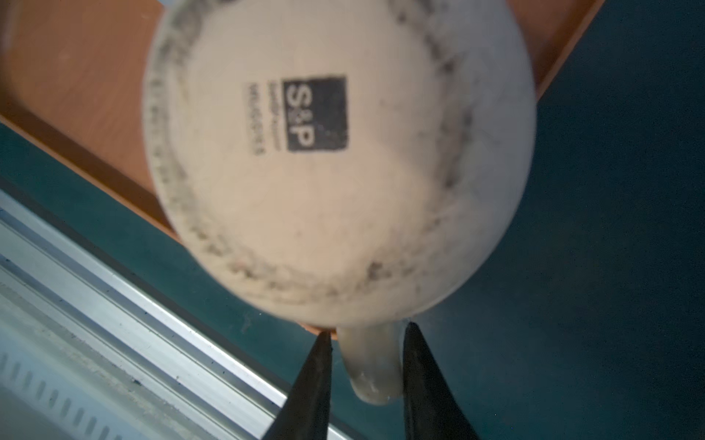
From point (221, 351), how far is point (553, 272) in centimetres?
20.0

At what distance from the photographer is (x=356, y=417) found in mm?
155

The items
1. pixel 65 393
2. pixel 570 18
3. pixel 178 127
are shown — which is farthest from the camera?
pixel 65 393

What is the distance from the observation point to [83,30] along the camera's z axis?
0.141 m

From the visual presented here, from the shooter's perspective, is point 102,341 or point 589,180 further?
point 102,341

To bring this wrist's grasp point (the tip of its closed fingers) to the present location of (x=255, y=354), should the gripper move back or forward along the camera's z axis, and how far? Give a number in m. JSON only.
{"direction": "forward", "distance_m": 0.062}

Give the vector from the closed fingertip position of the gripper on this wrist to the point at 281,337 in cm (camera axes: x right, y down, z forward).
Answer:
(-4.5, 2.6, 5.9)

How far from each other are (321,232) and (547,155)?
0.128 metres

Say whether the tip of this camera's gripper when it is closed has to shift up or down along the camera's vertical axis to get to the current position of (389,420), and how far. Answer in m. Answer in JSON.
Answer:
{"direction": "down", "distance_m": 0.074}

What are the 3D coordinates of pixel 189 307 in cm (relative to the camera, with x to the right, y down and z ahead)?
(-10.5, 6.1, 15.8)

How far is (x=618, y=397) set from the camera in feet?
0.445

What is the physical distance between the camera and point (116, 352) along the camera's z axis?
168 millimetres

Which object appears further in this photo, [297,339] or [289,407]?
[297,339]

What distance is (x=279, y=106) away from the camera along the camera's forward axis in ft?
0.165

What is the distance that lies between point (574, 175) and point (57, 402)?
361 mm

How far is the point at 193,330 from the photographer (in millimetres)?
159

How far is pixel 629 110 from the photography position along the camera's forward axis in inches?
4.62

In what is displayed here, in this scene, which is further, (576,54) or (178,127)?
(576,54)

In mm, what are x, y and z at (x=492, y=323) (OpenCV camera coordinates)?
(77, 61, 137)

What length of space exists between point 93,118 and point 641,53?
29.2 cm

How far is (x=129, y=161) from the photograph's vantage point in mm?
148

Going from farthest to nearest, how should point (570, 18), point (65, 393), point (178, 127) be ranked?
point (65, 393)
point (570, 18)
point (178, 127)

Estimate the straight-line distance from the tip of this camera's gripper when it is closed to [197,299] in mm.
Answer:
117

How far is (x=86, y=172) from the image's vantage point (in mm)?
141

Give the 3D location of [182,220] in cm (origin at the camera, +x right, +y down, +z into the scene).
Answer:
(-4.3, 0.3, 6.2)

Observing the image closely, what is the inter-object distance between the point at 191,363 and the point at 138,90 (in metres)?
0.161

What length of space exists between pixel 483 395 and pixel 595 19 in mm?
189
